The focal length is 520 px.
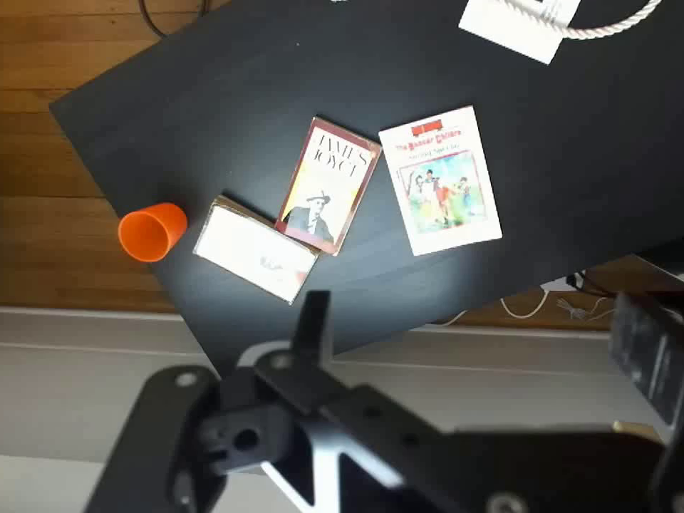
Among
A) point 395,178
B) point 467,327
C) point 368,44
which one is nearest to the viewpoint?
point 368,44

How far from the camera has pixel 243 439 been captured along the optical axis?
11.5 centimetres

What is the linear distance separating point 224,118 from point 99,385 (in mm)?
732

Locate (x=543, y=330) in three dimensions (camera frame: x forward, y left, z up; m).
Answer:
(1.306, -0.516, -0.188)

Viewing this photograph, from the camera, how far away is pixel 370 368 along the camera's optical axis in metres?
1.196

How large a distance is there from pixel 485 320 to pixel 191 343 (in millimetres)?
748

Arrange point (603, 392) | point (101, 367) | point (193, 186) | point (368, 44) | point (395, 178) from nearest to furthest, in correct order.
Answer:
point (368, 44), point (395, 178), point (193, 186), point (603, 392), point (101, 367)

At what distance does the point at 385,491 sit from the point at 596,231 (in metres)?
0.758

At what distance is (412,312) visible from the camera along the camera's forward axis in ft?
2.756

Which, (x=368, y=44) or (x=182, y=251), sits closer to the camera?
(x=368, y=44)

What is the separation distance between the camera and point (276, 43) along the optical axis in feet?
2.356

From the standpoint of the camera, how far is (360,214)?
79.1 centimetres

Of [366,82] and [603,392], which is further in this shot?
[603,392]

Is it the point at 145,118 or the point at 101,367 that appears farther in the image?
the point at 101,367

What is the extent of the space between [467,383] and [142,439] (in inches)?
43.45

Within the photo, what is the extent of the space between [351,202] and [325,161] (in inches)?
2.85

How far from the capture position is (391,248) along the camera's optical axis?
80.3 cm

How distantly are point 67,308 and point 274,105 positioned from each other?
109.0 cm

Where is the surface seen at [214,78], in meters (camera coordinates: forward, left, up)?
(0.751, 0.180, 0.251)

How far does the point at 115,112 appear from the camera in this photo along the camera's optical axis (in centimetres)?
79.6

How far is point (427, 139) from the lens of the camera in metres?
0.727

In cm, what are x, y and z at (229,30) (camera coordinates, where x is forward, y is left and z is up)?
(72.3, 15.2, 30.8)

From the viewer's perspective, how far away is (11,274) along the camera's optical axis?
1.504m
